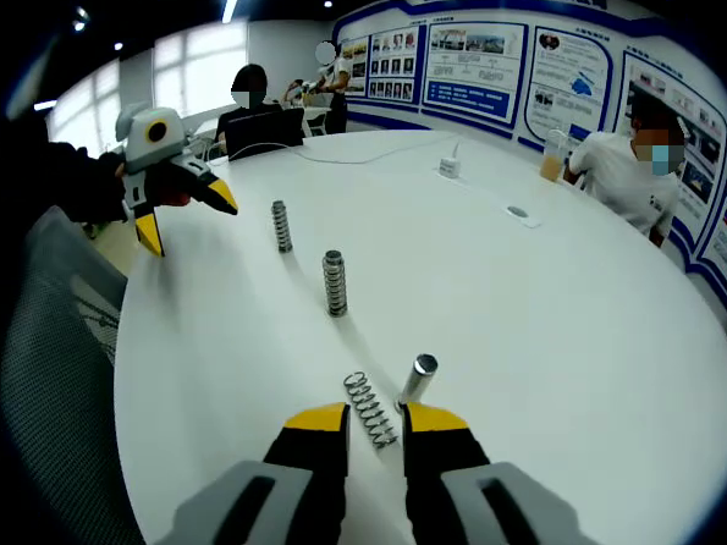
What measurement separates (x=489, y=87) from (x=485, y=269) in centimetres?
239.0

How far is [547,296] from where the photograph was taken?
22.7cm

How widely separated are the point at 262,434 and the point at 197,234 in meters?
0.296

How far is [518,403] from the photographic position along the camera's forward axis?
14.2cm

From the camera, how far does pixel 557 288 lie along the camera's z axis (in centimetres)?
23.7

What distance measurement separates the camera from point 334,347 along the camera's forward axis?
0.183 m

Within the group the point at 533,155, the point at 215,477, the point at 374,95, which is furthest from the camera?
the point at 374,95

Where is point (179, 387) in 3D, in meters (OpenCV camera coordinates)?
(-0.142, 0.085, 0.144)

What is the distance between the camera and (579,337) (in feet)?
0.599

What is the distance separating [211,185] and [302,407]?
0.751ft

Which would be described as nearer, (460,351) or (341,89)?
(460,351)

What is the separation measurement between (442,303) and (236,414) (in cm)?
18.7

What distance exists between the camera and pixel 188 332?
184mm

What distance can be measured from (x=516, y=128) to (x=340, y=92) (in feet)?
5.221

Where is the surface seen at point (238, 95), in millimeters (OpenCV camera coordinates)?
(-641, -899, 967)

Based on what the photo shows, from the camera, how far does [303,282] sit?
23.6 centimetres

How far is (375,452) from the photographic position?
12.4 centimetres

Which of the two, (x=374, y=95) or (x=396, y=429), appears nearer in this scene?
(x=396, y=429)

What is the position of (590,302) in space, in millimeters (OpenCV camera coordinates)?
(273, 33, 220)

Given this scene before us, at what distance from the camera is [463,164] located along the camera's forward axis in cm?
58.3

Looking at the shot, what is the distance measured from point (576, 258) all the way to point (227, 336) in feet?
1.472

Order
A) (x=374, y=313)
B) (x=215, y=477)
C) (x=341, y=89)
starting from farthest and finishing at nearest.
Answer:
(x=341, y=89)
(x=374, y=313)
(x=215, y=477)

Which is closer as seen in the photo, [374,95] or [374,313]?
[374,313]
